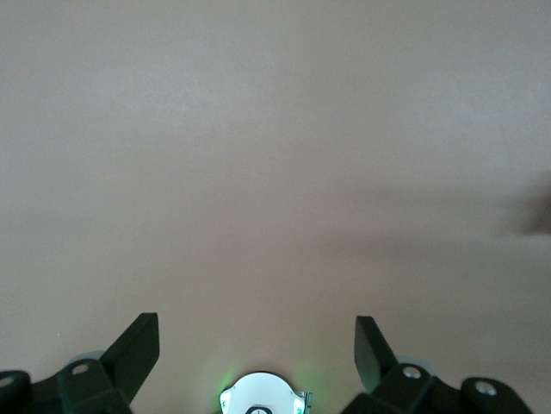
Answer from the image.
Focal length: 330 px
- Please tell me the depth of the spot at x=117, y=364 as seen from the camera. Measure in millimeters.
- Approx. 116 millimeters
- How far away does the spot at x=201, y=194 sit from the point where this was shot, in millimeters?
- Approx. 629 millimeters
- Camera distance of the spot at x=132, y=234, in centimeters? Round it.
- Approx. 66 centimeters
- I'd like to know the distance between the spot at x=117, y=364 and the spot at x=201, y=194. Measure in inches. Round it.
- Approx. 21 inches
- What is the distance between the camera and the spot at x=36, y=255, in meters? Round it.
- Approx. 0.68 meters
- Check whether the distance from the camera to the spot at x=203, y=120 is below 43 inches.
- Yes
